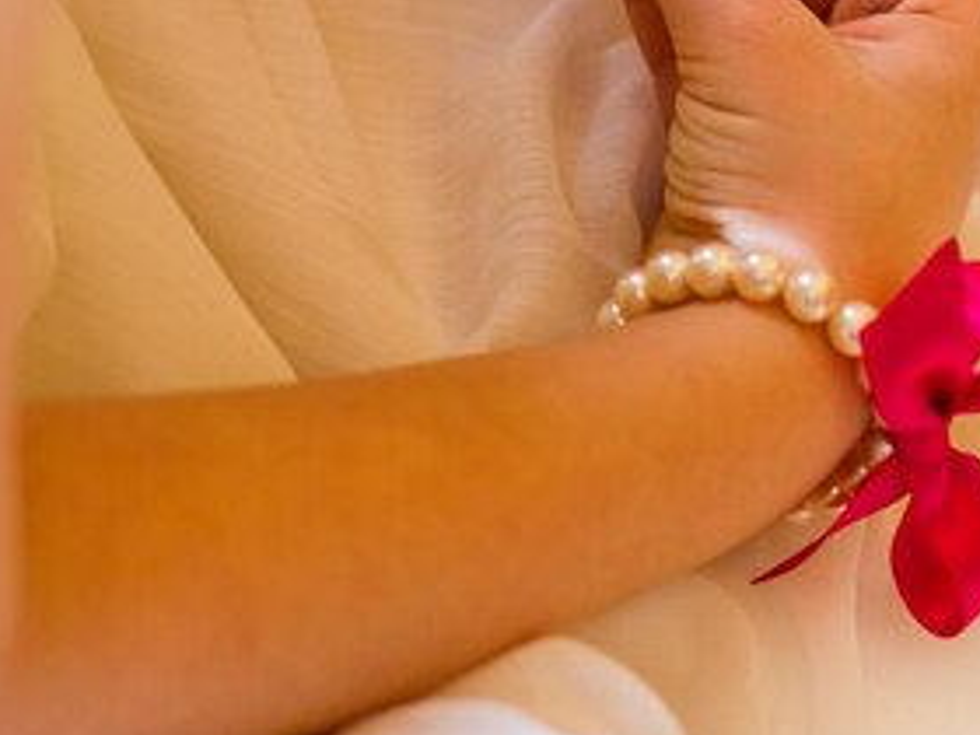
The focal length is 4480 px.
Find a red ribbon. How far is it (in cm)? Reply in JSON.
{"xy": [918, 432], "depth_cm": 71.0}
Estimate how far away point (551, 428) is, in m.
0.672
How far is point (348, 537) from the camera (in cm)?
64.6
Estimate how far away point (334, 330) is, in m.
0.709
